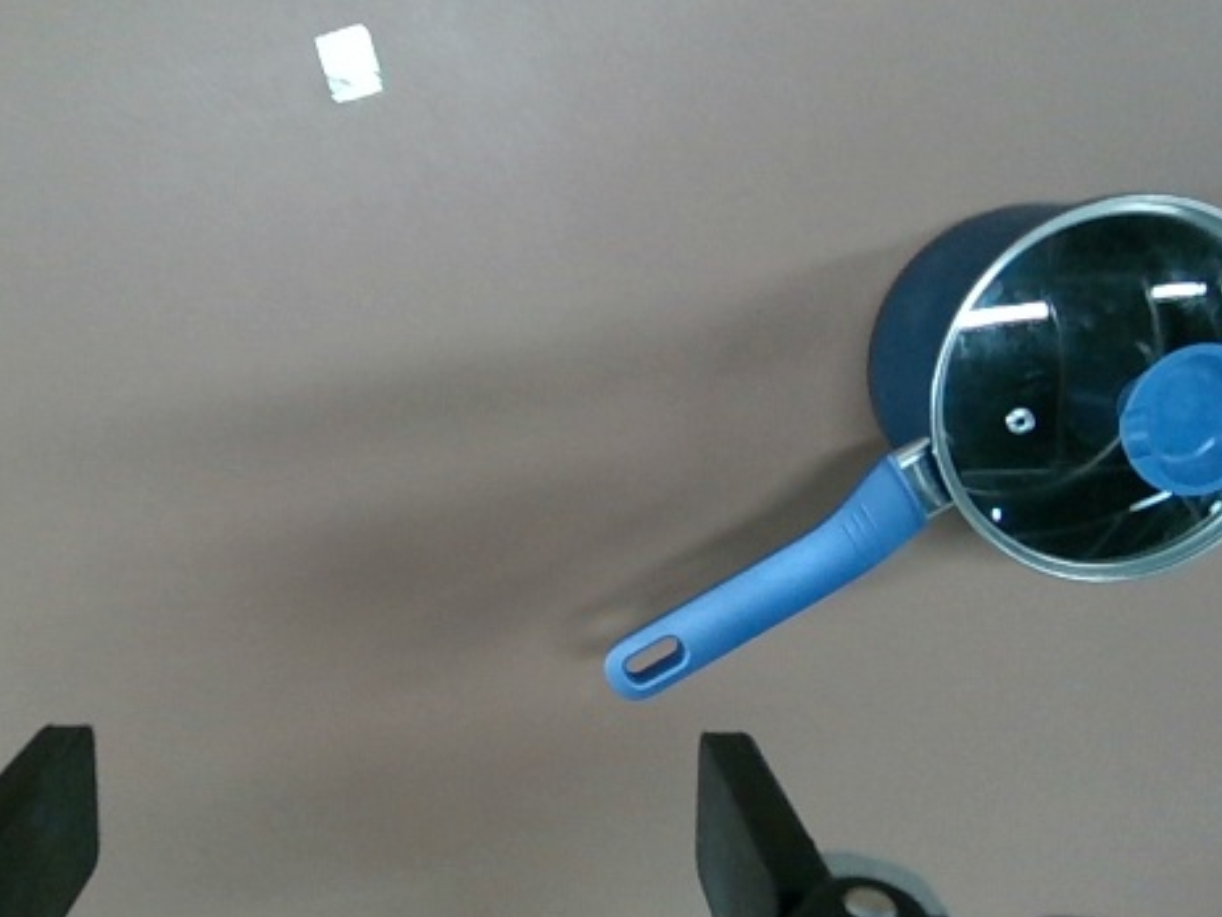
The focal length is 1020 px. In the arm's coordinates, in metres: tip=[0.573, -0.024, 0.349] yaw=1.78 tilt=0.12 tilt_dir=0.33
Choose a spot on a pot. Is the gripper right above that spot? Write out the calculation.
Pot: at (1078, 372)
Going straight down, the gripper lands at: (432, 345)
Error right in the picture ≈ 0.282 m
Error up in the picture ≈ -0.005 m
Picture right, in the arm's axes = (cos(yaw), sin(yaw)) = (cos(1.78), sin(1.78)) = (-0.208, 0.978)
Picture up, in the arm's axes = (-sin(yaw), cos(yaw)) = (-0.978, -0.208)
Move = error right × picture right + error up × picture up = 0.282 × (-0.208, 0.978) + (-0.005) × (-0.978, -0.208) = (-0.054, 0.277) m
Goal = tip + move = (0.573, -0.024) + (-0.054, 0.277) = (0.519, 0.253) m
Length of the move = √((-0.054)² + 0.277²) = 0.282 m
Lined up (within 0.02 m)? 0.282 ≥ 0.02, so no
